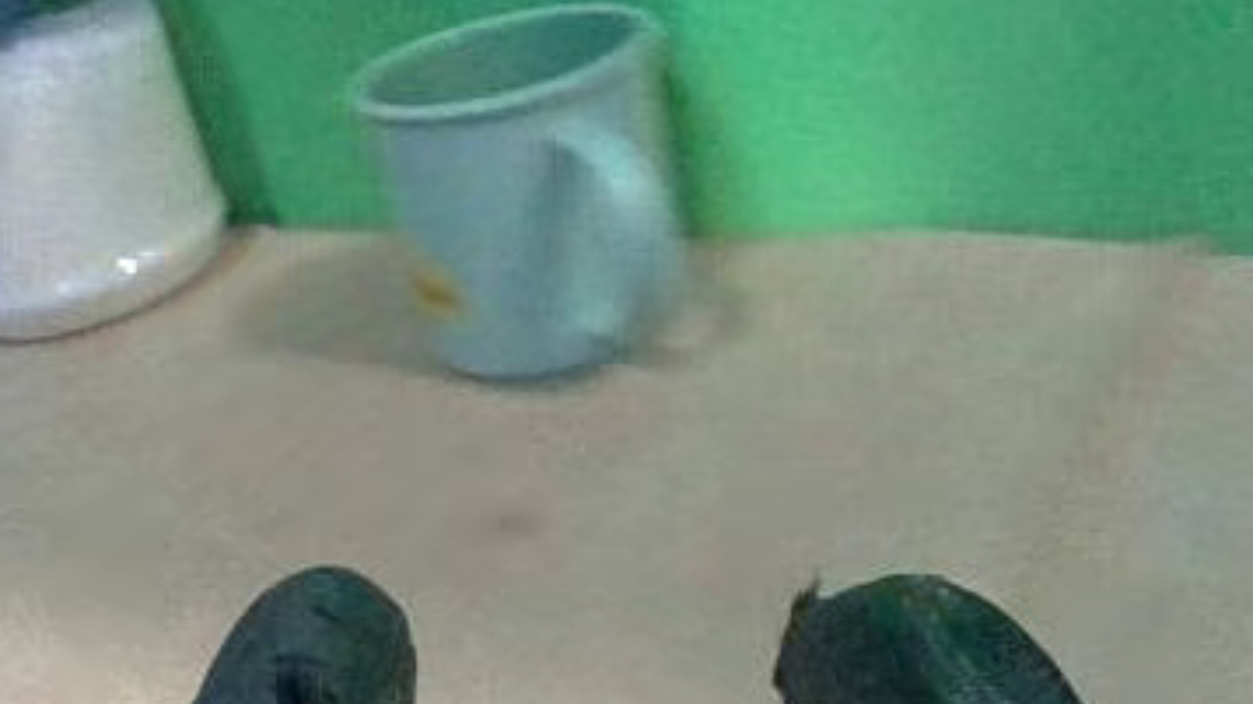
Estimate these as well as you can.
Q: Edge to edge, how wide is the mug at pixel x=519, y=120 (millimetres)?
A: Around 71 millimetres
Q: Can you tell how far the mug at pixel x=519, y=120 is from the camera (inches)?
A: Around 13.8 inches
